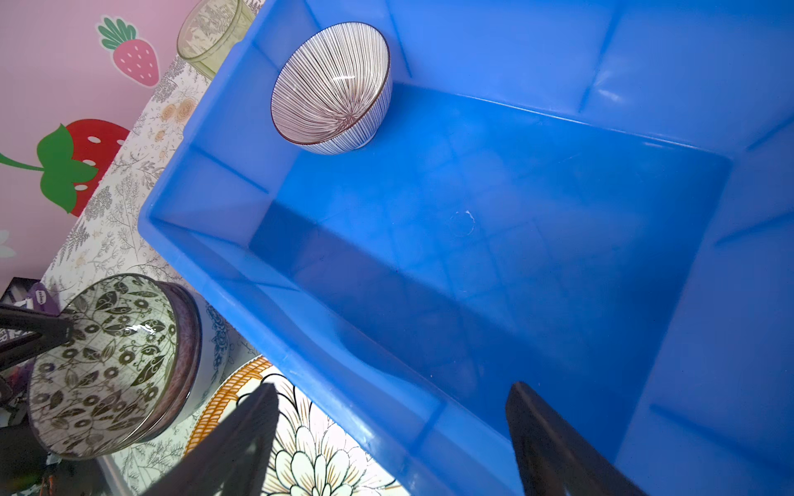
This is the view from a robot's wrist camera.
In the image from the wrist camera, what shift lines the gripper up on the striped bowl at (332,91) (cm)? Format: JSON Positive means right and up.
Answer:
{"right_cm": -5.6, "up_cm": 8.7}
my fingertips and the blue plastic bin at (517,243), less than 6 cm apart? Format: JSON
Answer:
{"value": false}
Which way, and how far, should the hand shift sideways to be centered on the black-floral bowl at (103,379) (cm)? Format: JSON Positive means right.
Answer:
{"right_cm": -24.8}
5 cm forward along the gripper axis — would that still leave it short of the black-floral bowl at (103,379)? Format: JSON
Answer:
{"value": true}
What is the projected distance from the fingertips to the striped bowl at (332,91) along the approach direction (cm)? Format: JSON
Answer:
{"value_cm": 24.9}
